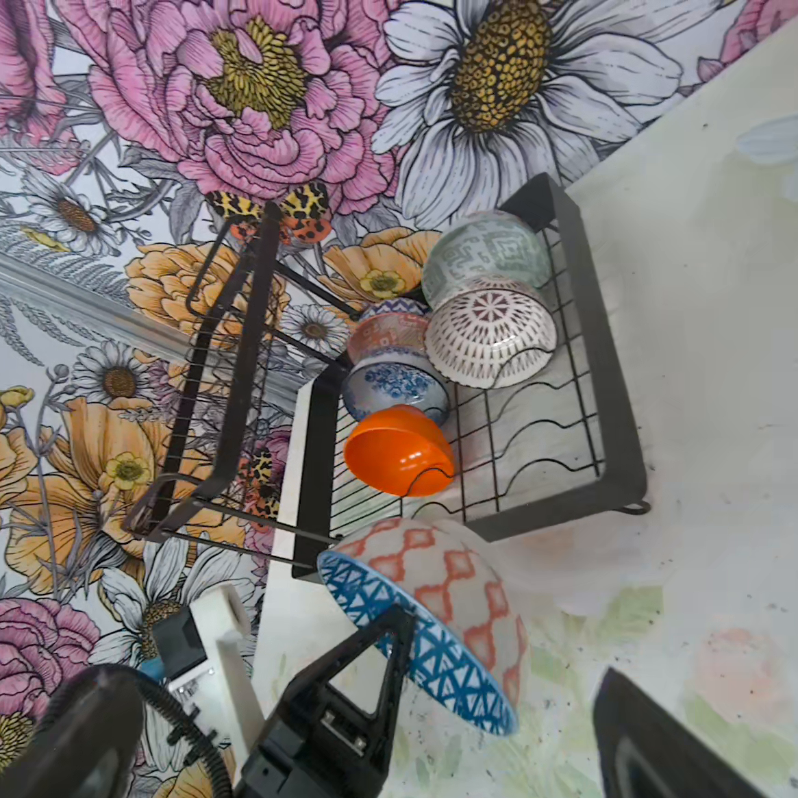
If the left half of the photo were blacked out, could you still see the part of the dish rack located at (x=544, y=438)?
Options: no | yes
yes
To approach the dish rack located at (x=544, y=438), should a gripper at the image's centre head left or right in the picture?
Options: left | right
right
